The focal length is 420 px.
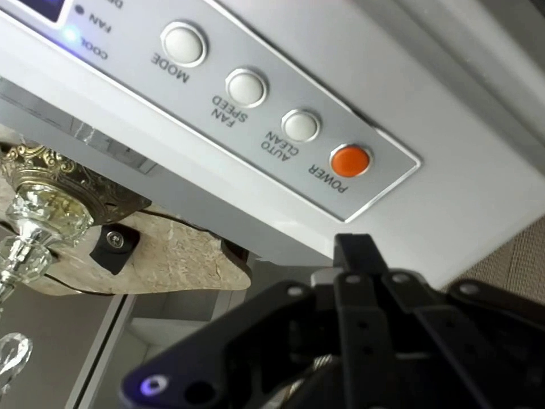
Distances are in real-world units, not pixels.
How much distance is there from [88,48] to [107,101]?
2.2cm

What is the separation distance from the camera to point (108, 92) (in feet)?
0.541

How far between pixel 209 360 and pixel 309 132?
0.105 meters

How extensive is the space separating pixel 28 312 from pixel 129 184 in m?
1.281

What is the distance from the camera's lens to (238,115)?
0.168 meters

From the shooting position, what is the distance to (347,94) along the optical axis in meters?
0.159

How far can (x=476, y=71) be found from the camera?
0.160 metres

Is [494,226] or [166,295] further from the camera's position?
[166,295]

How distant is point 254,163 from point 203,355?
0.104 meters

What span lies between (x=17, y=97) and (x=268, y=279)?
1351 mm

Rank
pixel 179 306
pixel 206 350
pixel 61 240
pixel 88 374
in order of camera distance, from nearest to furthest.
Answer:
pixel 206 350
pixel 61 240
pixel 88 374
pixel 179 306

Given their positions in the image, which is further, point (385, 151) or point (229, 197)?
point (229, 197)

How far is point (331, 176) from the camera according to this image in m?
0.185

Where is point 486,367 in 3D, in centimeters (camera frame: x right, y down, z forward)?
(4.2, 3.2, 8.0)

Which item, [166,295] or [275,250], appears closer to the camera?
[275,250]

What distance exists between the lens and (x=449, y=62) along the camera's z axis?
157 mm

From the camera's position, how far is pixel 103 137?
23.4 centimetres

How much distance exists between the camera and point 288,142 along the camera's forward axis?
0.175 m

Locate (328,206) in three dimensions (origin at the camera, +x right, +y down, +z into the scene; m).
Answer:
(0.027, 0.001, 0.197)

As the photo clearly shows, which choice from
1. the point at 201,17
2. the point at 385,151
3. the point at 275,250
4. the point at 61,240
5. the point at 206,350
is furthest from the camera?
the point at 61,240

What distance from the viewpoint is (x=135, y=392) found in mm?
82

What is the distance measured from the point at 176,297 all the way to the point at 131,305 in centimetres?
17.9

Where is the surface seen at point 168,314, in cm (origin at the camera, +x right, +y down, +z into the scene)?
(-41.9, 44.5, 168.7)
